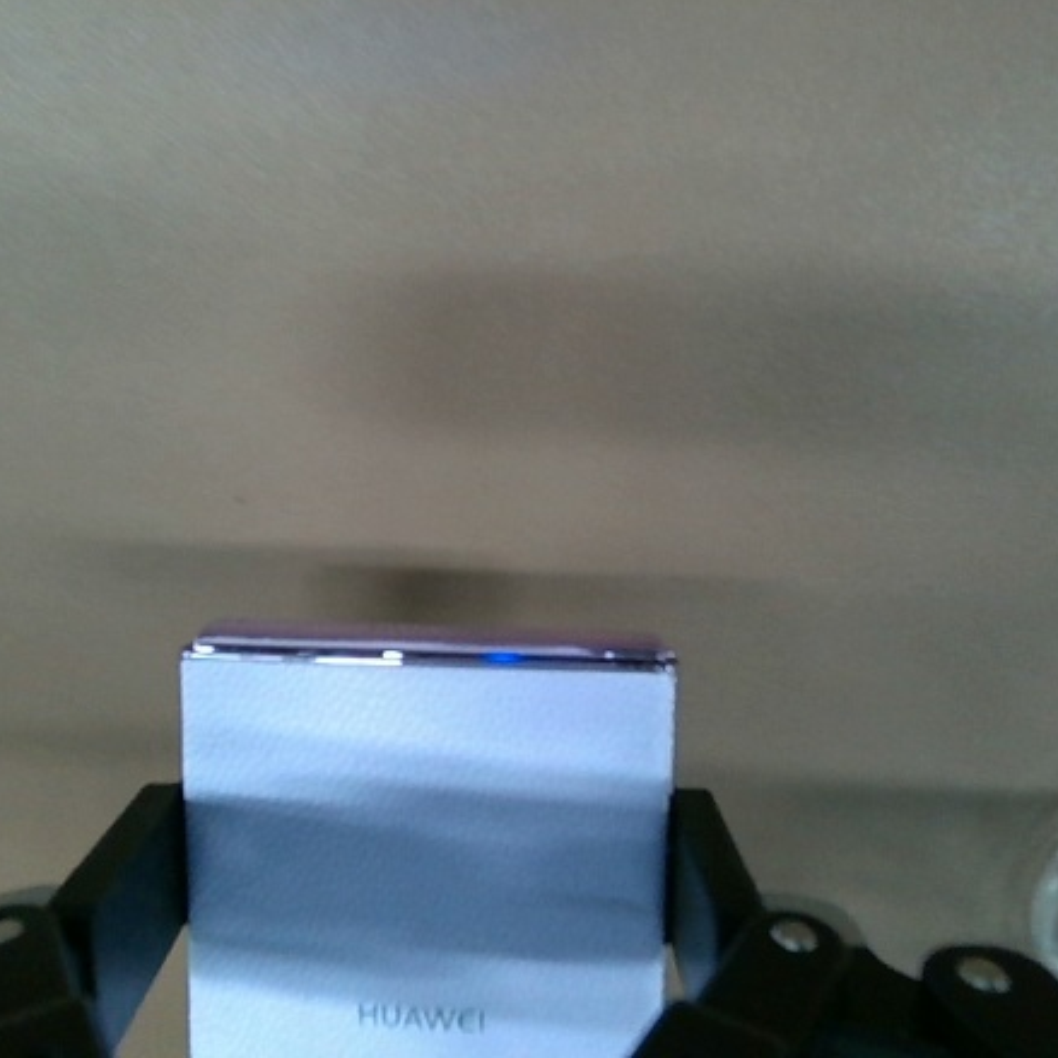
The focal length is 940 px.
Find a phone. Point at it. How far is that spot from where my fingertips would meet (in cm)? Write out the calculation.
Where the fingertips would meet: at (436, 822), depth ≈ 16.4 cm
Phone: at (430, 806), depth ≈ 13.8 cm
Forward = object depth − fingertip depth = 13.8 − 16.4 = -2.6 cm
Right of the fingertips ≈ 0.1 cm
Down from the fingertips ≈ -1.2 cm
Total distance = √(forward² + right² + down²) = √((-2.6)² + 0.1² + (-1.2)²) = 2.9 cm
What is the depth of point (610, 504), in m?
0.19
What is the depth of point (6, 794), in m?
0.21
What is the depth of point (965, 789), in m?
0.20
